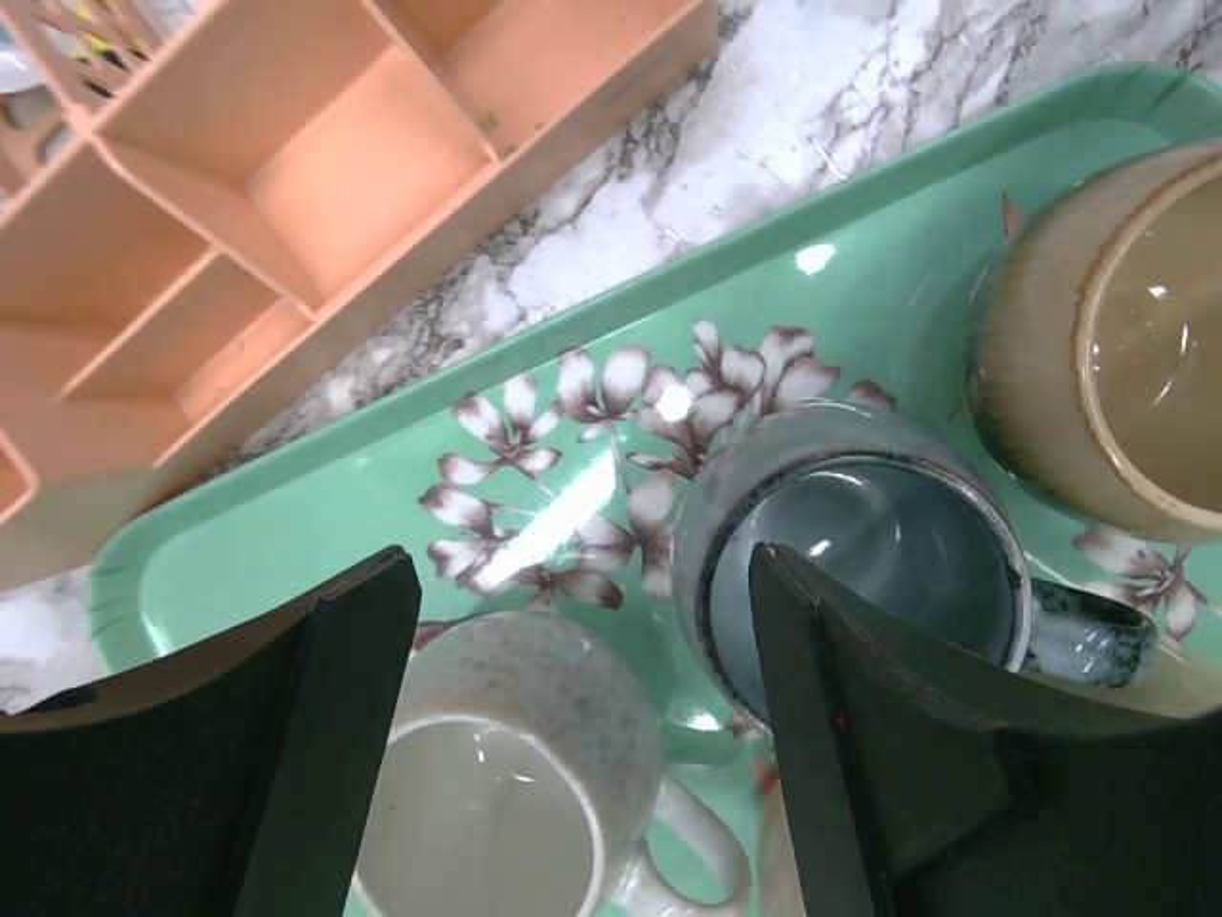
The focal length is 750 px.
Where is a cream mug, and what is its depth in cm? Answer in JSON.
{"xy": [1096, 310], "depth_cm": 16.2}
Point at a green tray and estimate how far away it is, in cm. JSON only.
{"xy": [837, 297], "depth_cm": 25.5}
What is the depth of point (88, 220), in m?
0.22
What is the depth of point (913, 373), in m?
0.26
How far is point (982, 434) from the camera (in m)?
0.21
